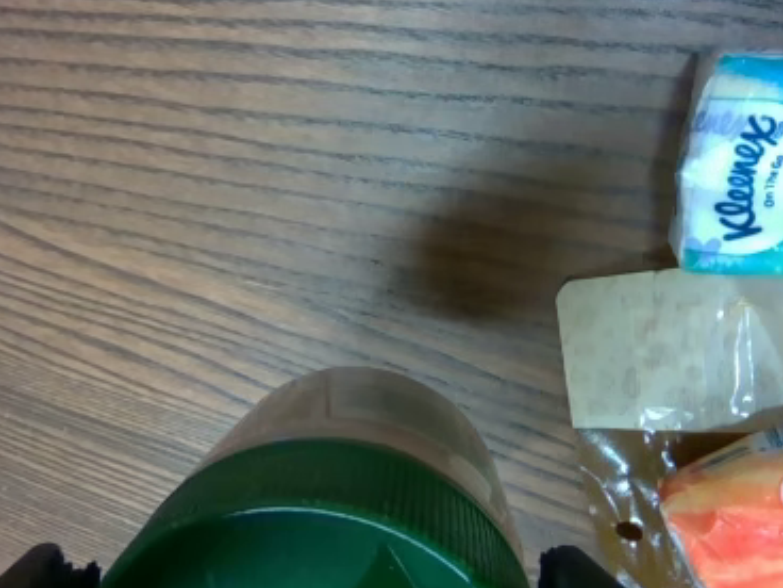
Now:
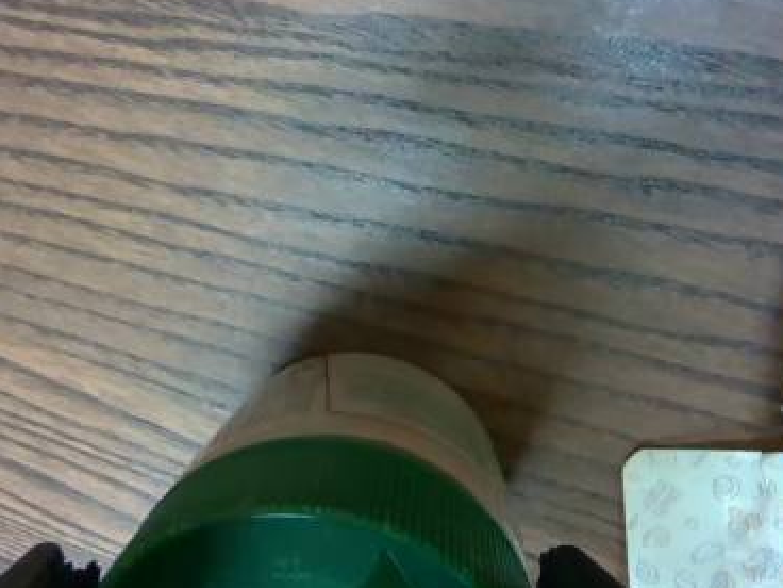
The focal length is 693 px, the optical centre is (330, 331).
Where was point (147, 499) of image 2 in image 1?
[200, 361]
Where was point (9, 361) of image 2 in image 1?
[90, 258]
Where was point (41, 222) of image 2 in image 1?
[107, 146]
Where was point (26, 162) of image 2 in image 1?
[93, 101]
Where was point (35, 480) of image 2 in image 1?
[115, 352]
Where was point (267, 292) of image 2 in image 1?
[278, 185]
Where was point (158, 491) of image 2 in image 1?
[209, 351]
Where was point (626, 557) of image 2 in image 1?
[564, 369]
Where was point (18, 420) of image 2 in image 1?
[99, 305]
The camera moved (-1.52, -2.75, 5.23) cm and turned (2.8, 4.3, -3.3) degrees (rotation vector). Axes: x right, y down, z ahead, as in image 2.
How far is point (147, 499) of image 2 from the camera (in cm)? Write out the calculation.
Same point in image 1: (200, 361)
Lens distortion: small
With the camera's turn undone = (200, 361) rotated by (-2.8, -4.3, 3.3) degrees = (142, 387)
Parallax in y = 387 - 499 = -112 px
Pixels from centre = 387 - 331 = 56 px
Depth = (focal length * move down - pixels from centre * move ahead) / parallax = (693 * (-2.75) - 56 * 5.23) / (-112) = (-1905.75 - 292.88) / (-112) = -2198.63 / (-112) = 19.6 cm
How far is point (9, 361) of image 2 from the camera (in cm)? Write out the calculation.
Same point in image 1: (90, 258)
Lens distortion: small
With the camera's turn undone = (90, 258) rotated by (-2.8, -4.3, 3.3) degrees = (35, 275)
Parallax in y = 275 - 361 = -86 px
Pixels from centre = 275 - 331 = -56 px
Depth = (focal length * move down - pixels from centre * move ahead) / parallax = (693 * (-2.75) - (-56) * 5.23) / (-86) = (-1905.75 - (-292.88)) / (-86) = -1612.87 / (-86) = 18.8 cm
